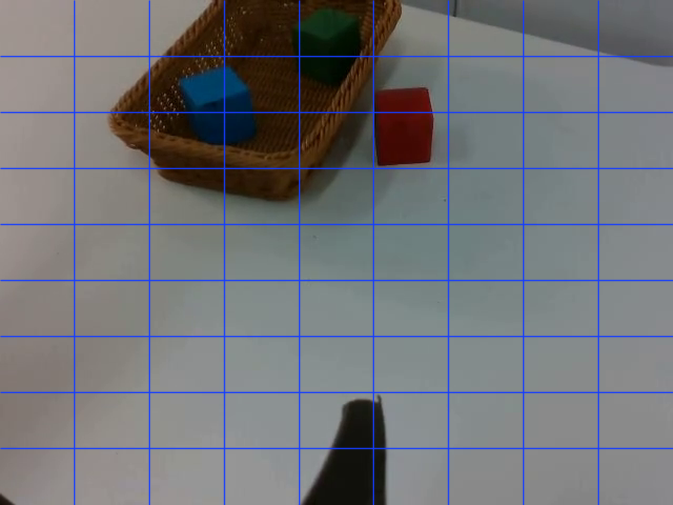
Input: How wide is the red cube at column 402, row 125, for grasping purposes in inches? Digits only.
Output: 2.0
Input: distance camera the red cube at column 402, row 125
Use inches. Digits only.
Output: 22.0
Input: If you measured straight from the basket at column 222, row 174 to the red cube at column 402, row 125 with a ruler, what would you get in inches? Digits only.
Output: 6.3
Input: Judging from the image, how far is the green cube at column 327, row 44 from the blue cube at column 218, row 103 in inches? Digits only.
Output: 5.2
